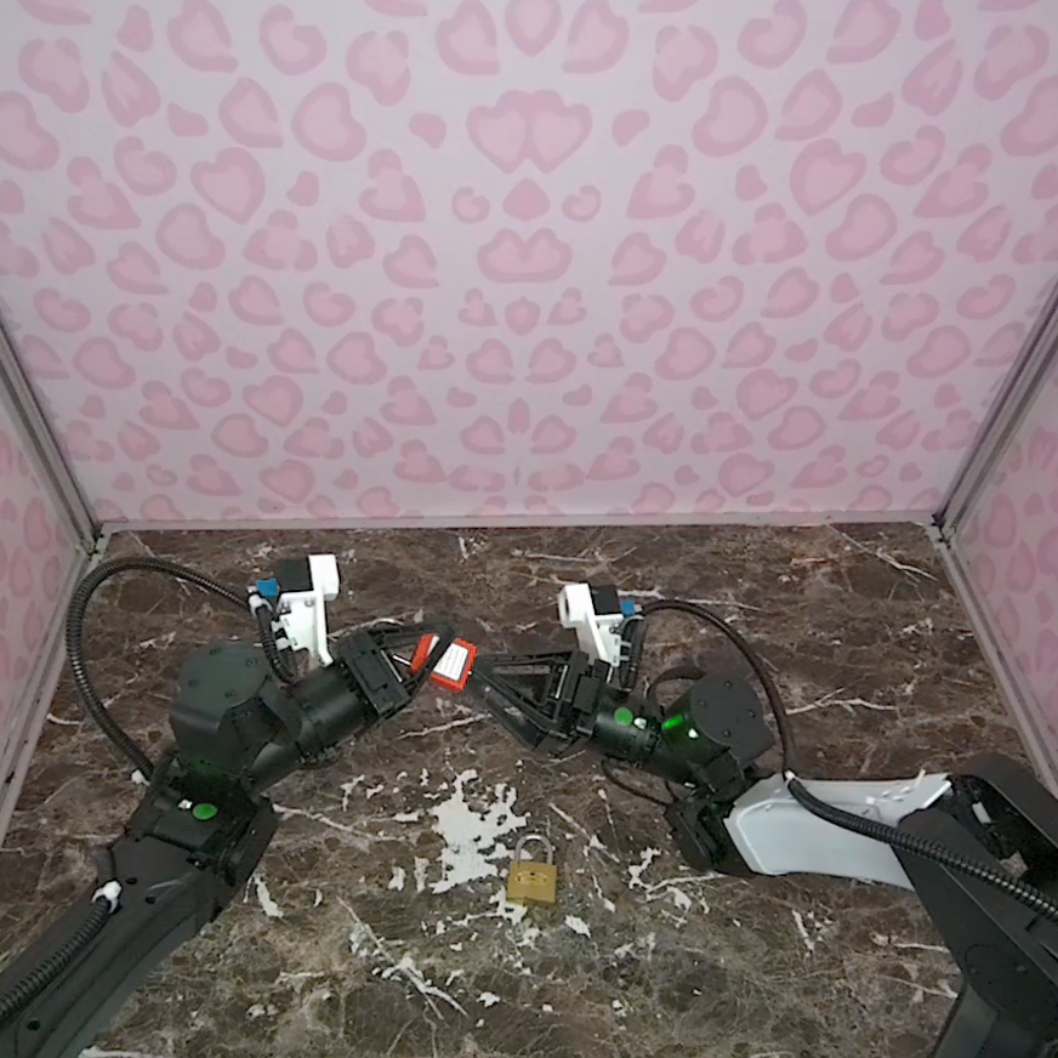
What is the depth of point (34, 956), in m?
0.487
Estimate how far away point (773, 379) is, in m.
1.103
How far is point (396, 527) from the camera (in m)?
1.235
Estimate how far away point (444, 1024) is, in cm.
82.9
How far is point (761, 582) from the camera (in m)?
1.164
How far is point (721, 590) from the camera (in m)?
1.158
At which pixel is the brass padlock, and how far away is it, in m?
(539, 883), 0.896 m
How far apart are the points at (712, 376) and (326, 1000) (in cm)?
80.9
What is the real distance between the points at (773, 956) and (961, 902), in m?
0.417
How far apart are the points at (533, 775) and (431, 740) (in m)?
0.122
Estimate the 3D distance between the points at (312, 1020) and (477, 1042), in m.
0.152
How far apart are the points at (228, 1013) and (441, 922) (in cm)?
21.1
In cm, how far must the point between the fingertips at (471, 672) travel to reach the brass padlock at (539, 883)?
27.4
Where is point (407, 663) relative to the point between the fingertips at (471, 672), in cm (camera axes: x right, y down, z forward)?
-5.0, -1.0, -3.5
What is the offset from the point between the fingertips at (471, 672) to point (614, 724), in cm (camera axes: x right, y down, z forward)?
11.4, 3.9, -2.5
